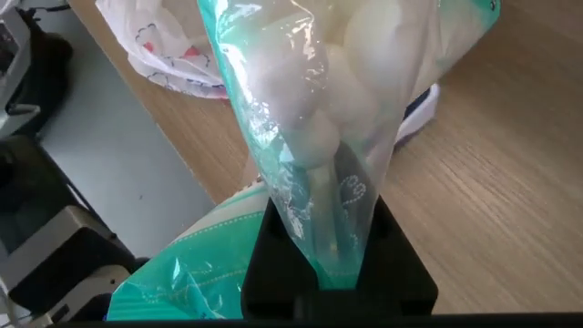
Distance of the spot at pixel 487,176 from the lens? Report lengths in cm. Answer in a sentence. The scene depth at the spot at pixel 487,176 is 27.0 cm.
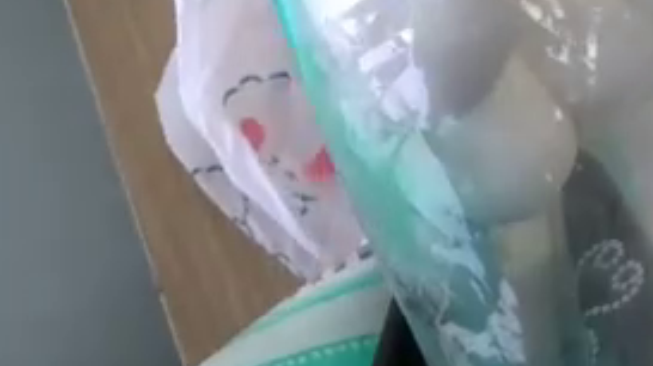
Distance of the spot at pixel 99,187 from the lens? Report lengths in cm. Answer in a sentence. The scene depth at the spot at pixel 99,187 is 121.5 cm.
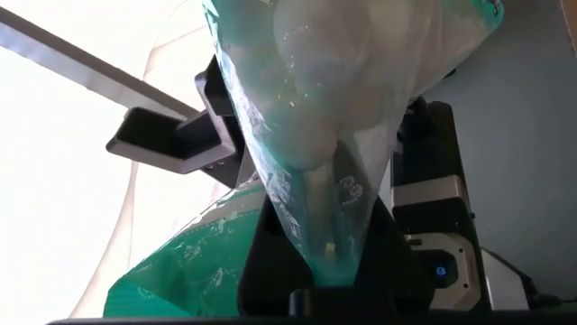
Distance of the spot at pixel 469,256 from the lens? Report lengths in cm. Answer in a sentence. The scene depth at the spot at pixel 469,256 is 51.6 cm.
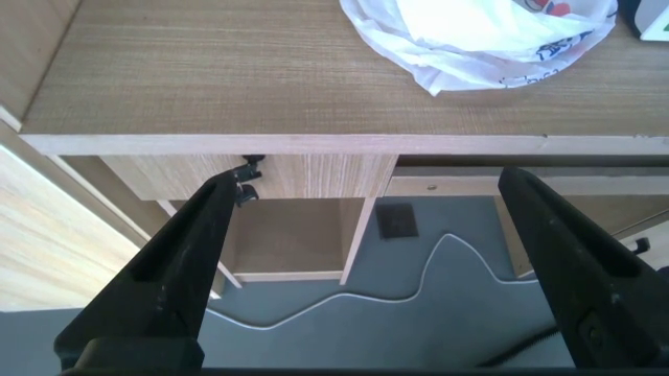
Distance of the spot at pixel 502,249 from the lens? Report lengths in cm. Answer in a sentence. The scene depth at the spot at pixel 502,249 is 99.6 cm.
